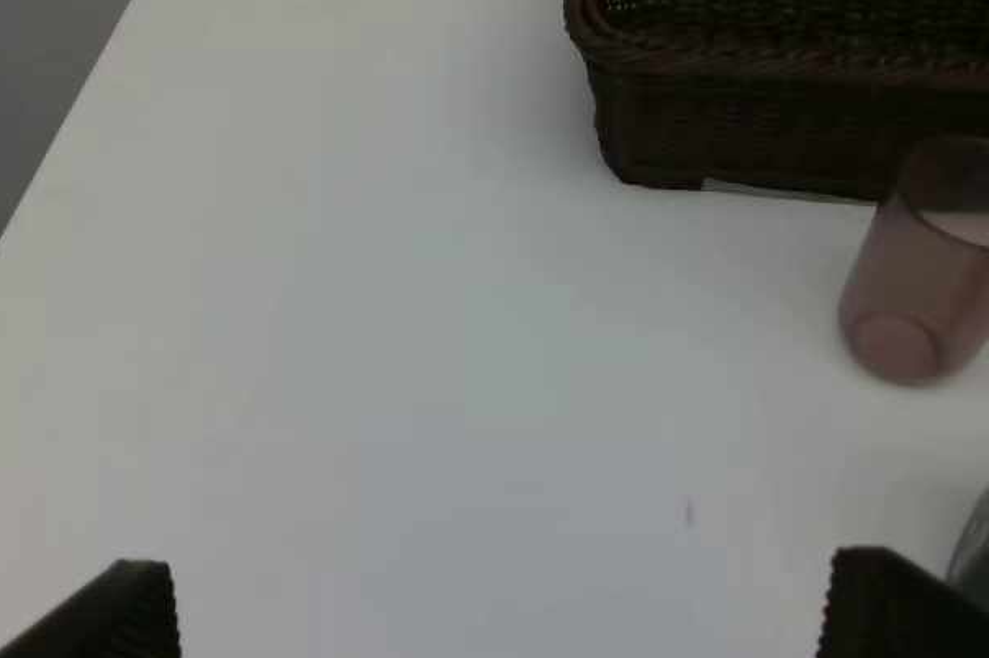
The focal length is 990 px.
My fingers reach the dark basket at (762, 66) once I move 13 cm right, 1 cm up and 36 cm forward.
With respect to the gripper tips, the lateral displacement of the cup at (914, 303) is 18 cm right.
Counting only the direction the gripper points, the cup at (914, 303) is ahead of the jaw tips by 29 cm.
